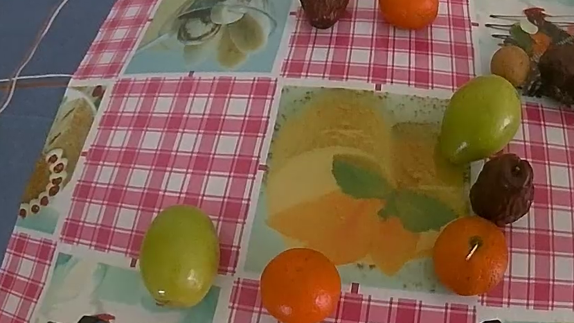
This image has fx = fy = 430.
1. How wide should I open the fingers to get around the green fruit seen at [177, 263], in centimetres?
My estimate is 4 cm.
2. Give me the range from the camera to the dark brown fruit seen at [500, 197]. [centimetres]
It's roughly 17 cm from the lens.
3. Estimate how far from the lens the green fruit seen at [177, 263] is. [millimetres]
I'd estimate 188 mm.
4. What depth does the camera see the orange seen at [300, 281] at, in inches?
That's 7 in.
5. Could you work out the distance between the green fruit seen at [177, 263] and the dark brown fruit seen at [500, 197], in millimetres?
Just about 146 mm.
